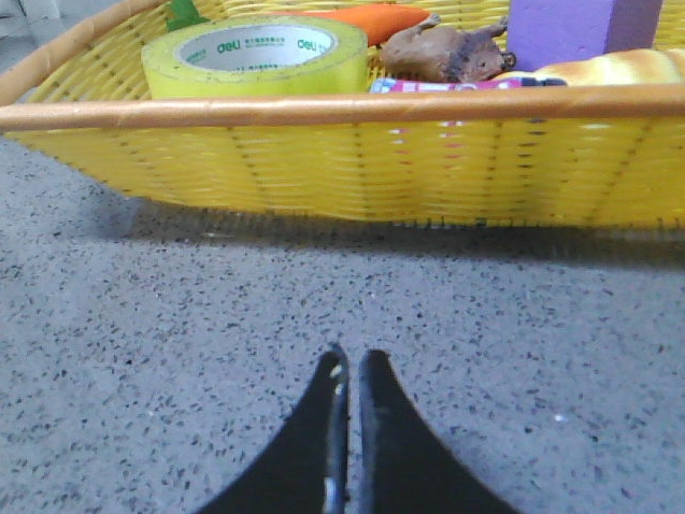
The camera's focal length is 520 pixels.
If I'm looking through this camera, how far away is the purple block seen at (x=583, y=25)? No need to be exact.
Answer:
Around 0.29 m.
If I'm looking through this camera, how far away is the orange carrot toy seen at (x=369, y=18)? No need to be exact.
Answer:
Around 0.36 m.
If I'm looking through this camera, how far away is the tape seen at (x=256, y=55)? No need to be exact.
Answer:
Around 0.31 m.
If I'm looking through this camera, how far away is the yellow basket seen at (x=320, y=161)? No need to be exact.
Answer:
Around 0.19 m.
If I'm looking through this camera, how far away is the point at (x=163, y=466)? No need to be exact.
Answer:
Around 0.15 m.
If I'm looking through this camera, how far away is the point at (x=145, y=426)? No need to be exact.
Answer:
Around 0.16 m.
